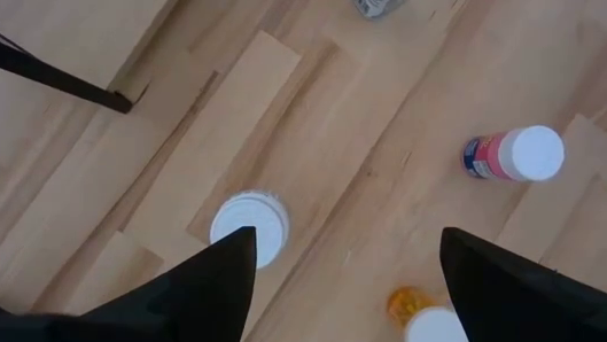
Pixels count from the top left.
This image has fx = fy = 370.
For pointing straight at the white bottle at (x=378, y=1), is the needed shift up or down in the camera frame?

Up.

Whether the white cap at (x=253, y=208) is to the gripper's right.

No.

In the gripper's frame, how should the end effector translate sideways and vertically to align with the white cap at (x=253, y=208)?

5.1 cm left and 3.5 cm down.

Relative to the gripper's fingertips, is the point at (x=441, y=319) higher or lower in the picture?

Lower.

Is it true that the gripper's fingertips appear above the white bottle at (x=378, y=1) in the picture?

No.

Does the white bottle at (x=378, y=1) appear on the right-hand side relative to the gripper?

Yes.

